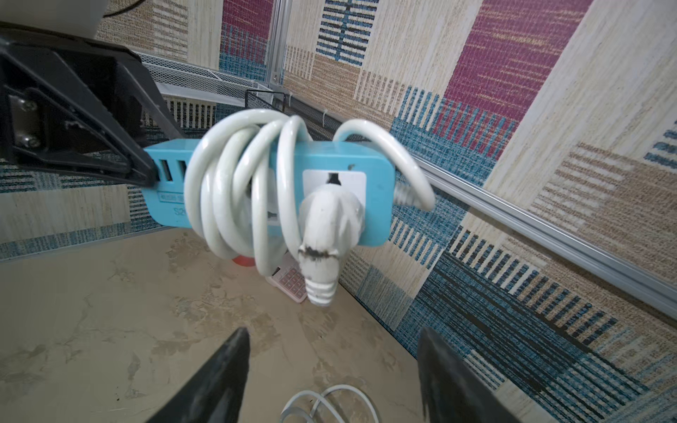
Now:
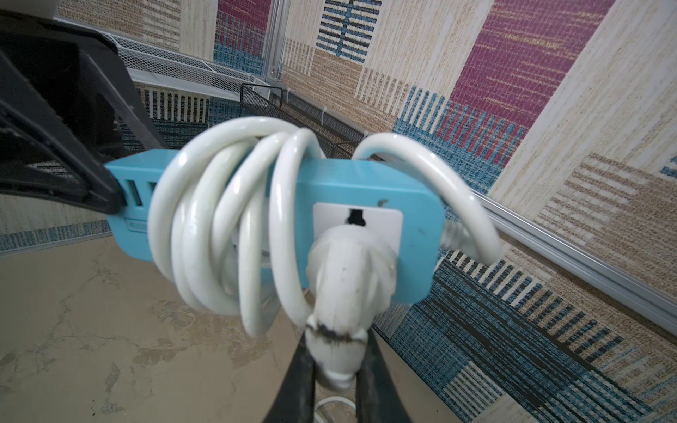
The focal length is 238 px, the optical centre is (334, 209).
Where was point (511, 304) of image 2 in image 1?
[509, 291]
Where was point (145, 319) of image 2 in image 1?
[161, 314]
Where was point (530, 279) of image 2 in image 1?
[527, 267]
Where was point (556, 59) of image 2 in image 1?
[542, 55]
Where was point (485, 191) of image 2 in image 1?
[480, 184]
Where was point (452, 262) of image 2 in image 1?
[451, 254]
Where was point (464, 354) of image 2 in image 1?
[467, 343]
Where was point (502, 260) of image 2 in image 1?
[500, 250]
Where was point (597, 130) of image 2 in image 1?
[583, 121]
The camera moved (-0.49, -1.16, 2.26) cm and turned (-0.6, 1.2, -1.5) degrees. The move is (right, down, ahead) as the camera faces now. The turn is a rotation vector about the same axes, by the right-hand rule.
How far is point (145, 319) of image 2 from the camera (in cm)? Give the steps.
Match in image 1: (161, 314)
Lens distortion: small, but non-square pixels can throw off triangulation
Estimated depth ≈ 44.4 cm
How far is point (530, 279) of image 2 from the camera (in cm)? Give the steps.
Match in image 1: (527, 267)
Lens distortion: small
Corrected for the turn = (527, 267) rotated by (0.6, -1.2, 1.5) degrees = (517, 268)
Disparity in x = 517 - 530 = -13 px
Pixels from centre = 517 - 334 = 183 px
Depth = (focal length × move right - pixels from centre × move ahead) / disparity = (238 × (-0.49) - 183 × 2.26) / (-13) = (-116.62 - 413.58) / (-13) = -530.2 / (-13) = 40.8 cm
